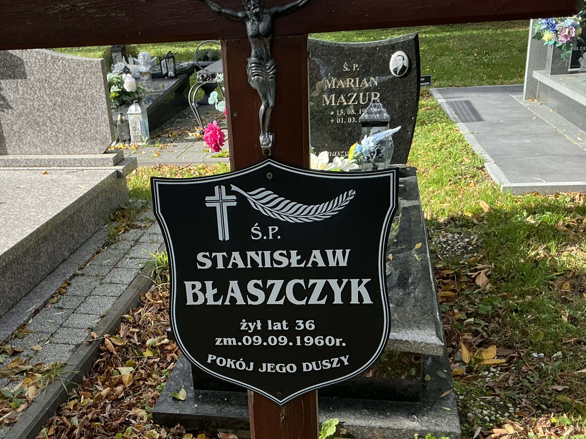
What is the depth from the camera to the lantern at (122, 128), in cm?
546.0
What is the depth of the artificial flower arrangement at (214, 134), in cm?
475.0
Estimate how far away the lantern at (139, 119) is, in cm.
542.0
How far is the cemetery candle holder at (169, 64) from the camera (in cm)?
816.6
